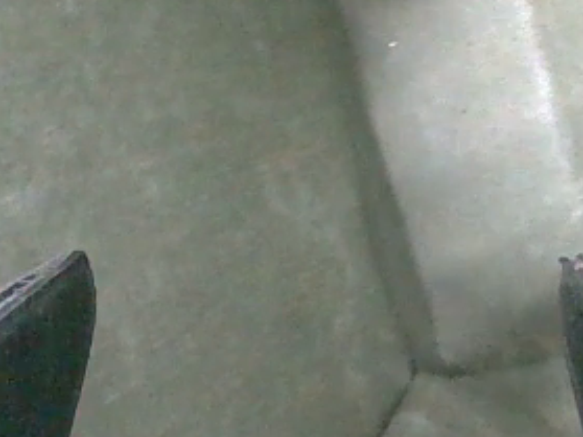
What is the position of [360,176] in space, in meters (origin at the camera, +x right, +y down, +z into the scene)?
(0.028, -0.017, 0.325)

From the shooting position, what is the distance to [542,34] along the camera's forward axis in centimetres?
30.6

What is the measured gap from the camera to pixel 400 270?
337 mm

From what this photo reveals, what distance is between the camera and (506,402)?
0.329 m

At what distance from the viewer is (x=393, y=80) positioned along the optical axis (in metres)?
0.324

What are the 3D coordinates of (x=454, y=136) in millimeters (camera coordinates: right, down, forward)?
(65, -33, 323)

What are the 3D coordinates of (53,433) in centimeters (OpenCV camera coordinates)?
(-3.8, 3.4, 13.2)

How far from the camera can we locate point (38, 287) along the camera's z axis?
5.10 inches

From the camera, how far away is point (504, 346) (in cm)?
33.3

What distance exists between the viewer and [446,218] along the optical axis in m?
0.331

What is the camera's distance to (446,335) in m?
0.340

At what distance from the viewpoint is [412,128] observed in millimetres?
326
